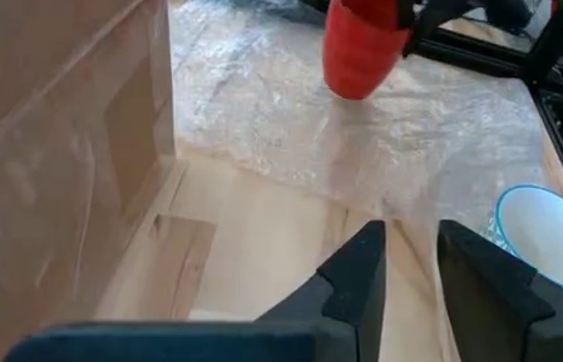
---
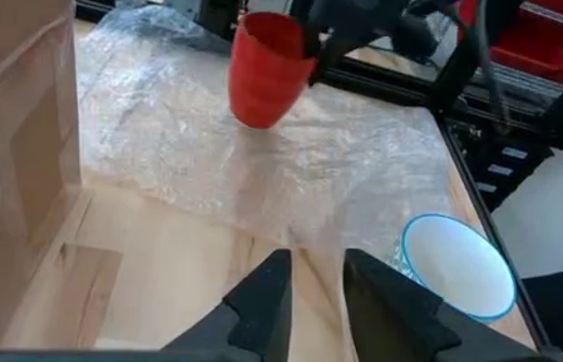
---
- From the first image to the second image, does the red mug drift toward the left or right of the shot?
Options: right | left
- left
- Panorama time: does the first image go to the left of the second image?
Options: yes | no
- yes
